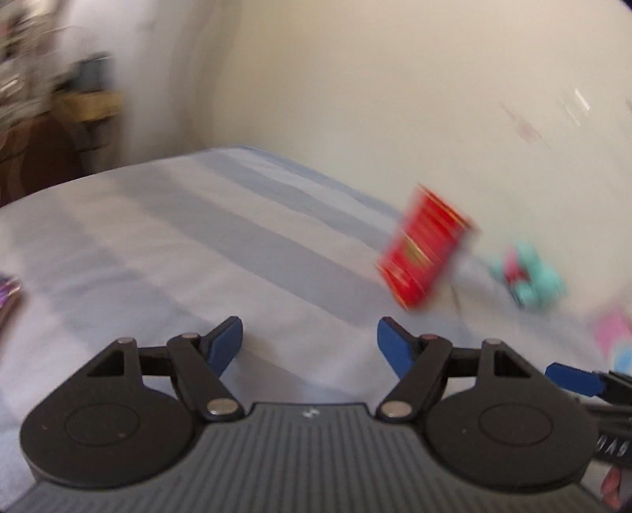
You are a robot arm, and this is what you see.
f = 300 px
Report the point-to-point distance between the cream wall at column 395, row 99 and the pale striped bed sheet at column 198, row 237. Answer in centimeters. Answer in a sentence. A straight line from the cream wall at column 395, row 99 to the pale striped bed sheet at column 198, row 237 would be 34.9 cm long.
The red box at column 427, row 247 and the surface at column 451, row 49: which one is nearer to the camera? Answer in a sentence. In the comparison between the red box at column 427, row 247 and the surface at column 451, row 49, the closer to the camera is the red box at column 427, row 247.
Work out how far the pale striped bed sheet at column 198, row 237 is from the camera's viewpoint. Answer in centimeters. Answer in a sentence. The picture puts the pale striped bed sheet at column 198, row 237 at a depth of 22.7 cm.
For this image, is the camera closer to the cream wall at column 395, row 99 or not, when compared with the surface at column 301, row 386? no
